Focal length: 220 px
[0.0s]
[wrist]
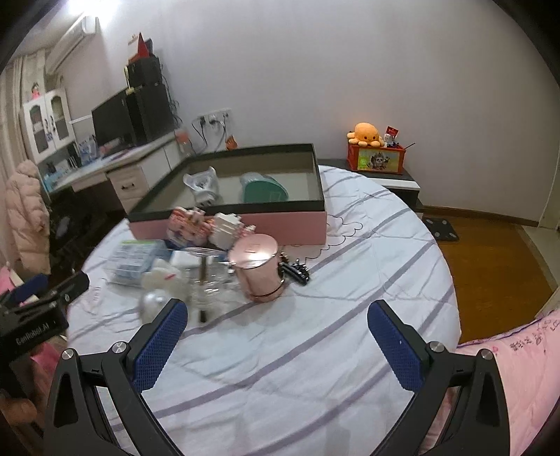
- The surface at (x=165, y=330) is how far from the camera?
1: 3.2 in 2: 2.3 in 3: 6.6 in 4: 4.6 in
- 1: 3.2 in
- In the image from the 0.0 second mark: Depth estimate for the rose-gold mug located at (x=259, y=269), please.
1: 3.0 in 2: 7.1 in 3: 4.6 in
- 2: 7.1 in
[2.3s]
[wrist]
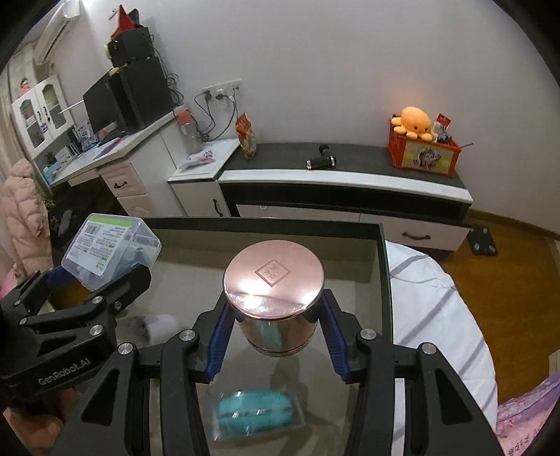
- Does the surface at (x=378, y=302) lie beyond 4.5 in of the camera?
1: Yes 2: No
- 1: Yes
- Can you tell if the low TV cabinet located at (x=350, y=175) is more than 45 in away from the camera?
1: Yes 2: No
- 2: No
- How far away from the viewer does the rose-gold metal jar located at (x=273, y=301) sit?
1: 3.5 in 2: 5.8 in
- 1: 3.5 in
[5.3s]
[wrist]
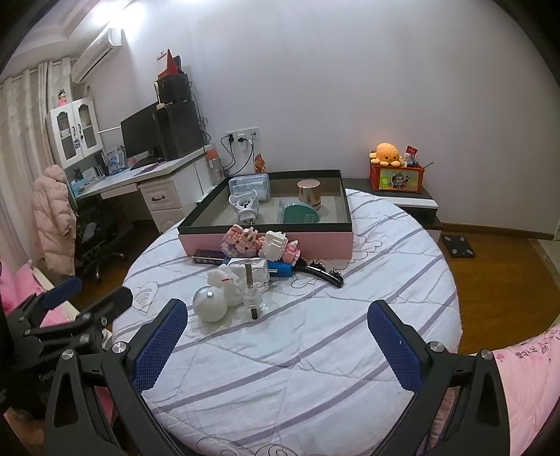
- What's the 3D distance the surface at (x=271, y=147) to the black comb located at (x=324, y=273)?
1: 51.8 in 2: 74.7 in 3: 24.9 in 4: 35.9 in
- 1: 51.8 in
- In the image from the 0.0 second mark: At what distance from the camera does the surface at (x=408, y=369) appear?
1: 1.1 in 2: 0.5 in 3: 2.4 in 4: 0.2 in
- 3: 2.4 in
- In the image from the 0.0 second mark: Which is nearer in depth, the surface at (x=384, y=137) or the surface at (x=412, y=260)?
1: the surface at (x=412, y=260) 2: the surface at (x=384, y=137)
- 1: the surface at (x=412, y=260)
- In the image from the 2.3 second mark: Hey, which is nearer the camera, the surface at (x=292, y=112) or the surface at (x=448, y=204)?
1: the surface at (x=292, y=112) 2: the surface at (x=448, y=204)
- 2: the surface at (x=448, y=204)
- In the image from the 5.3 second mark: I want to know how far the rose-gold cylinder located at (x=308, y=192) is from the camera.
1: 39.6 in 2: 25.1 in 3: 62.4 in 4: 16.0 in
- 4: 16.0 in
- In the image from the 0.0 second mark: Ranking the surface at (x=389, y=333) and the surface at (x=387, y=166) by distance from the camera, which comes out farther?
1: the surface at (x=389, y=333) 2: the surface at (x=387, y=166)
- 2: the surface at (x=387, y=166)
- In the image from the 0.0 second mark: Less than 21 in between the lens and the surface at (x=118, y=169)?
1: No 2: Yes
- 1: No
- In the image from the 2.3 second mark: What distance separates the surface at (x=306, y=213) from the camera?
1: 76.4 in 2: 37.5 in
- 2: 37.5 in
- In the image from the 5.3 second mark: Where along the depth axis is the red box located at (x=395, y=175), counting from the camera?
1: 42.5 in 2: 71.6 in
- 1: 42.5 in
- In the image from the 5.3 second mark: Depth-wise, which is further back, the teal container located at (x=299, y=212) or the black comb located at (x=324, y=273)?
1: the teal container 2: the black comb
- 1: the teal container
